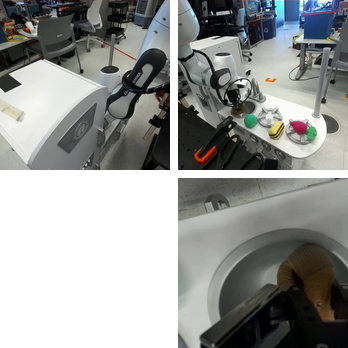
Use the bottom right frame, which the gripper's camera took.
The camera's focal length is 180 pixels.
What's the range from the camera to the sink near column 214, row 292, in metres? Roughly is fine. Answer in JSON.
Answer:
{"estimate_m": 0.18}
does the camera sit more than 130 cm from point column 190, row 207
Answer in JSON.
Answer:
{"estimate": false}
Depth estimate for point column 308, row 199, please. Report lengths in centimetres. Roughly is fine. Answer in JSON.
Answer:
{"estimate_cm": 14}
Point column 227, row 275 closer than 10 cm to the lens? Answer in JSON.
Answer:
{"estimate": false}
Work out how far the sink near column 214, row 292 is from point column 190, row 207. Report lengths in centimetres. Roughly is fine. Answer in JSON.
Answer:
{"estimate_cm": 50}
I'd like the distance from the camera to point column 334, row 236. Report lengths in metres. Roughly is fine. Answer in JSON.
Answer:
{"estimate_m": 0.15}
